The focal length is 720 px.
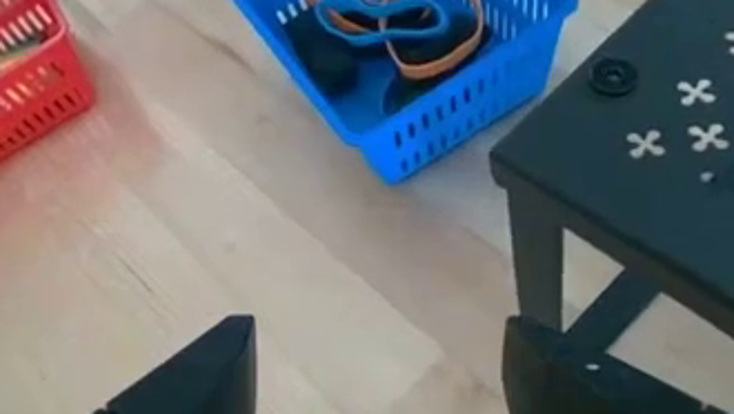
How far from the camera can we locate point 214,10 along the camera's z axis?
1.474 ft

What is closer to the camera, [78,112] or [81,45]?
[78,112]

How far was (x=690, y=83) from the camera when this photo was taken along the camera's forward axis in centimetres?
15.1

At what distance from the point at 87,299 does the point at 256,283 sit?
92 mm

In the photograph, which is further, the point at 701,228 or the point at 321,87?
the point at 321,87

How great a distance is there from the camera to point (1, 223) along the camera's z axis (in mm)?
398

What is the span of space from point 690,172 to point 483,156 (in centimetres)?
20.2

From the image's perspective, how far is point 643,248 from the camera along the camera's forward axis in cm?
13.5

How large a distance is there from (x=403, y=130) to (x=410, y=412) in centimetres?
11.5

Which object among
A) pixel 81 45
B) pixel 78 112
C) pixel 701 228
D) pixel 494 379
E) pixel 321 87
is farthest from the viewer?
pixel 81 45

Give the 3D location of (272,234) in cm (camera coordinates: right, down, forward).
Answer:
(-4.6, 1.4, 34.6)

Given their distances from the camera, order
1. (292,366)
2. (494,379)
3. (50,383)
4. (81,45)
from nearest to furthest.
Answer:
1. (494,379)
2. (292,366)
3. (50,383)
4. (81,45)

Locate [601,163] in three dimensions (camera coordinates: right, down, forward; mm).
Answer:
(46, -8, 146)

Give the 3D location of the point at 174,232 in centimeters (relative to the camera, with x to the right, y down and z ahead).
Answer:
(-9.8, 1.3, 36.2)

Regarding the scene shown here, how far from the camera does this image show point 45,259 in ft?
1.230

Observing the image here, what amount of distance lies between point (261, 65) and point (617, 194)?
0.302 meters

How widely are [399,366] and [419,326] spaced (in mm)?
19

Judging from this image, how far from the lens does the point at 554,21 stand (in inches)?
11.80

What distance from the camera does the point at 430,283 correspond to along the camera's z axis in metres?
0.312

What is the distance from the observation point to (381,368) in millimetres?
296

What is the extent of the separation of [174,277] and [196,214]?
1.40 inches

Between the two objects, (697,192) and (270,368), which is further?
(270,368)

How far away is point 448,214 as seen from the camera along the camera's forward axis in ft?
1.076
